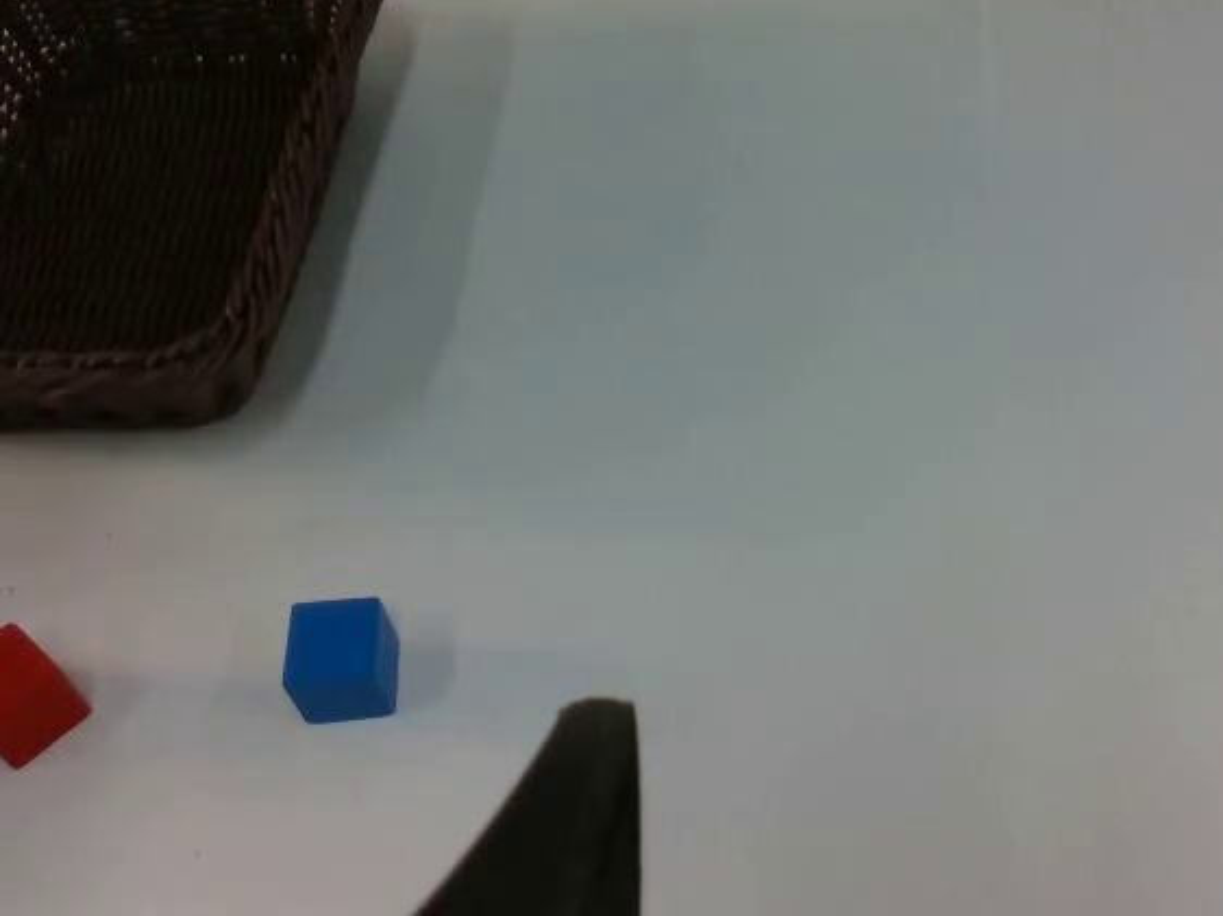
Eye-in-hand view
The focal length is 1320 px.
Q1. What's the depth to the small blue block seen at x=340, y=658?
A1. It's about 0.416 m away.

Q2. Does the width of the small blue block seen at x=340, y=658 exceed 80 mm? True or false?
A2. False.

